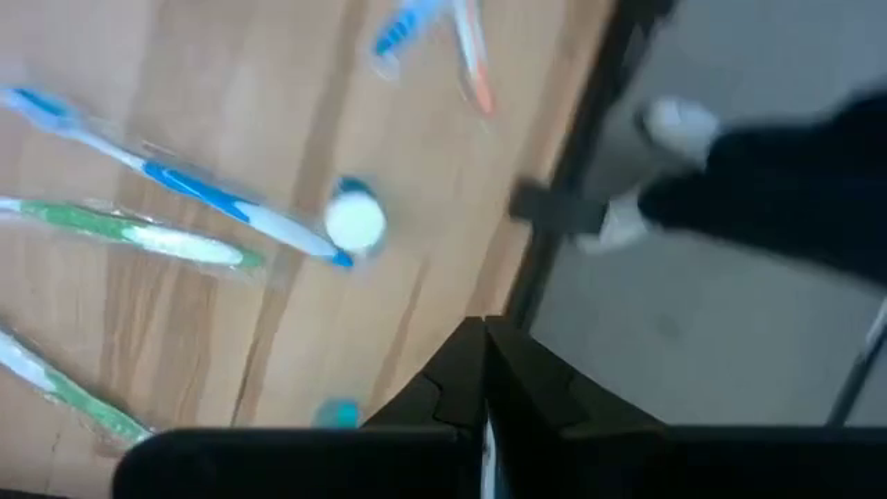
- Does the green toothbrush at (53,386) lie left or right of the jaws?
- left
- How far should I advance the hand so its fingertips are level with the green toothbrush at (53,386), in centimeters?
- around 11.1 centimeters
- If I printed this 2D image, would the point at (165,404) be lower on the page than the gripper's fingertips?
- yes
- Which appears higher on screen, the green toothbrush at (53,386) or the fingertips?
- the fingertips
